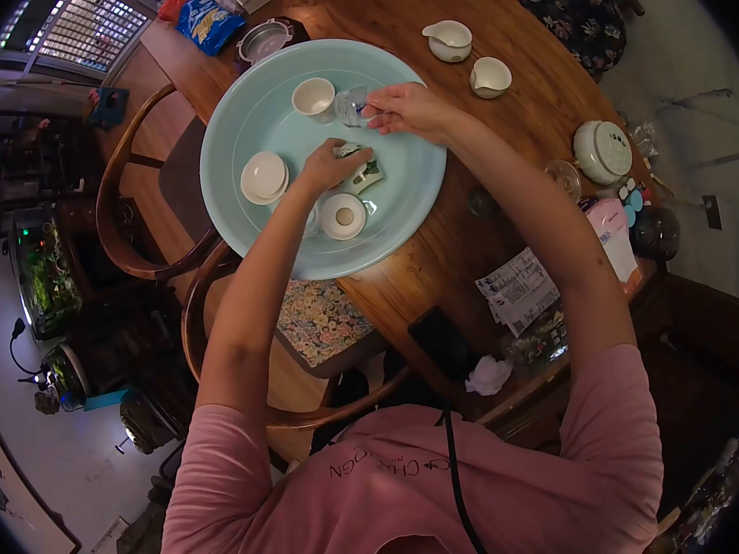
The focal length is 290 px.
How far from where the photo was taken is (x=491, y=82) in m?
0.38

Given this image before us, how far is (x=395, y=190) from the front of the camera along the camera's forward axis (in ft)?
1.59

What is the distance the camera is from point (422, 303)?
0.55 metres

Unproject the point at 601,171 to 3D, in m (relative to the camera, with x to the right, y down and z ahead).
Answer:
(0.462, -0.206, 0.392)

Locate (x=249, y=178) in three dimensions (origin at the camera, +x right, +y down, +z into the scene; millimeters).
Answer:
(-215, -178, 459)

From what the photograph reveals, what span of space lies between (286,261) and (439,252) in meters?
0.30

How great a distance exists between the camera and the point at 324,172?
0.36 m

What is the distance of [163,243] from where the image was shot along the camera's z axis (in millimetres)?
1357

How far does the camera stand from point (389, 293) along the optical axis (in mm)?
554

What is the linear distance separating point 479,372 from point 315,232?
42.9 centimetres

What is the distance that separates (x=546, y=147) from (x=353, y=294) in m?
0.51

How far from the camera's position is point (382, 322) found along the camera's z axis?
1.854 ft

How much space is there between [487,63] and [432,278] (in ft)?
1.40

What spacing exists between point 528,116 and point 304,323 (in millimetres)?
855

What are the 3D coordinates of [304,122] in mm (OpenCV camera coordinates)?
(-127, -305, 493)

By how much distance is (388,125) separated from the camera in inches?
14.07

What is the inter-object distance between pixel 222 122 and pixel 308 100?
0.18 m

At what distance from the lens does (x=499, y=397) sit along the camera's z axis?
53.5 cm
